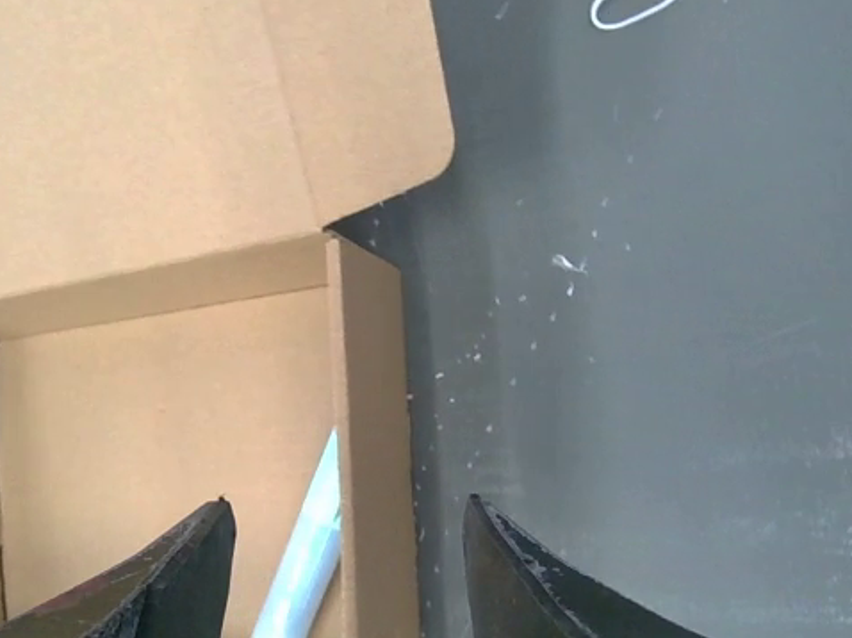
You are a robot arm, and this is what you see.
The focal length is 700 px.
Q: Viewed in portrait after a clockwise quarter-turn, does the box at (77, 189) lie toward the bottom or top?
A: Top.
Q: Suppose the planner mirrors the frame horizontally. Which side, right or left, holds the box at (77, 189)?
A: Right.
